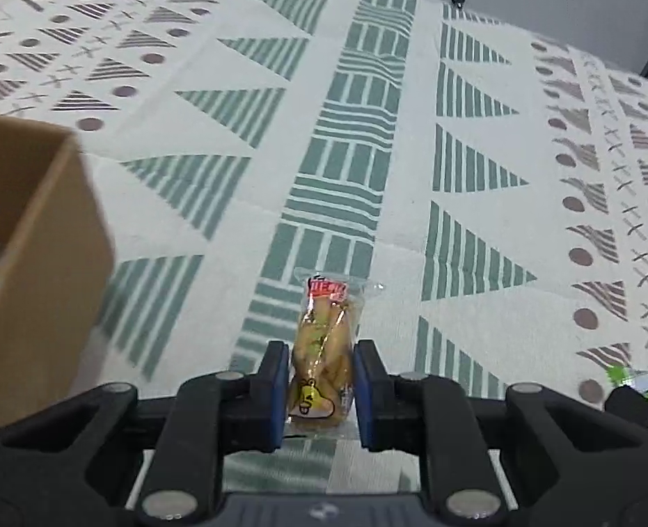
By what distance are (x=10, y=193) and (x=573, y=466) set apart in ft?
0.663

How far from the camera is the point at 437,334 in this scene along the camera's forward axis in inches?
9.79

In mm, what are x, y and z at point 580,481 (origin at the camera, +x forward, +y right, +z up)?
(62, 36, -31)

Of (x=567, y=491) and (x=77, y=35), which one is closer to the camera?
(x=567, y=491)

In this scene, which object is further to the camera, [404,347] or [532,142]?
[532,142]

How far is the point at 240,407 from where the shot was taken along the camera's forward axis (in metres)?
0.099

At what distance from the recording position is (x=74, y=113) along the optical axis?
293 mm

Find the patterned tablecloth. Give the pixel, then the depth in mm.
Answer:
(502,155), 342 mm

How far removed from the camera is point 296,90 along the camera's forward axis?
0.348 meters

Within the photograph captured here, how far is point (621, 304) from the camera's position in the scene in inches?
11.05

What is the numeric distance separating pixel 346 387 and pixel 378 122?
0.240 meters

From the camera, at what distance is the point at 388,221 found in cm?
28.6

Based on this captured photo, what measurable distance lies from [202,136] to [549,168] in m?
0.239

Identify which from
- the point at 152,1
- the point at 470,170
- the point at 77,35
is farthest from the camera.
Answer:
the point at 152,1

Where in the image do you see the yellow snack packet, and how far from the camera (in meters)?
[324,357], 0.143 meters

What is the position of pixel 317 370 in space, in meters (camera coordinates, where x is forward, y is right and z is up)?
(0.141, -0.002, -0.029)

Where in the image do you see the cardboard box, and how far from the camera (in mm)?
[49, 239], 145 mm

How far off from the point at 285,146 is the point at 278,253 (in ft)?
0.274

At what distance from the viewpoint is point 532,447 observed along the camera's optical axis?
79 millimetres

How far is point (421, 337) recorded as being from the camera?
0.246 m
